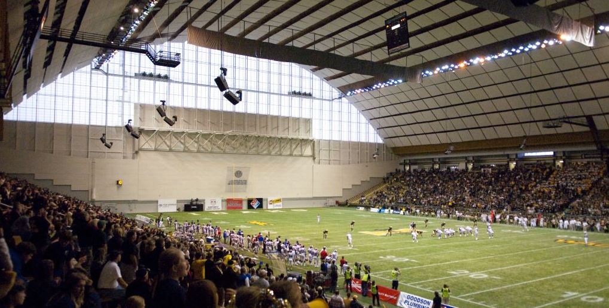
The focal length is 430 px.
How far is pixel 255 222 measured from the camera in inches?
1645

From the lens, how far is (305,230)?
36719 mm

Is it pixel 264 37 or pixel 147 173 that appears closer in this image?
pixel 264 37

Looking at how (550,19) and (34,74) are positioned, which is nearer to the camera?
(550,19)

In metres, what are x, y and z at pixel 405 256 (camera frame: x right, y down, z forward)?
(6.01, 6.10, 25.44)

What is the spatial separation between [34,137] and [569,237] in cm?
5119

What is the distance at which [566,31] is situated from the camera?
873 inches

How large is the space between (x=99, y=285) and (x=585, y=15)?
120ft

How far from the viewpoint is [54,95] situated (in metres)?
45.9

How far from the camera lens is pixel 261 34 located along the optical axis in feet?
136

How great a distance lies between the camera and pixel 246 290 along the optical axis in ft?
10.3

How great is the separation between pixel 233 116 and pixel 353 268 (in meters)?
38.1

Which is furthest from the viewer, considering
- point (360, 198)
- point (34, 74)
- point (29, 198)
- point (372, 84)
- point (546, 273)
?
point (360, 198)

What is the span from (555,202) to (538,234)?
1160cm

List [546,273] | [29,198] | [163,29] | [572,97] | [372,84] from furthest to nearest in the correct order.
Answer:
[372,84]
[572,97]
[163,29]
[546,273]
[29,198]

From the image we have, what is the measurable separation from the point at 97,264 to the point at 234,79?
50.7m

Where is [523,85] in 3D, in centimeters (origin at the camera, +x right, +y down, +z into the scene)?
(2249, -708, 4412)

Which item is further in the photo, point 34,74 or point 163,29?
point 163,29

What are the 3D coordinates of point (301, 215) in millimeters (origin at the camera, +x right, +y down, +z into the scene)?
(-315, 7219, 50250)

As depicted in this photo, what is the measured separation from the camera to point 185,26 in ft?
117

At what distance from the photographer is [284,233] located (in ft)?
114

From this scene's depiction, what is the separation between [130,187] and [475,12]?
40392 mm

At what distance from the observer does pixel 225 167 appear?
56.4 meters
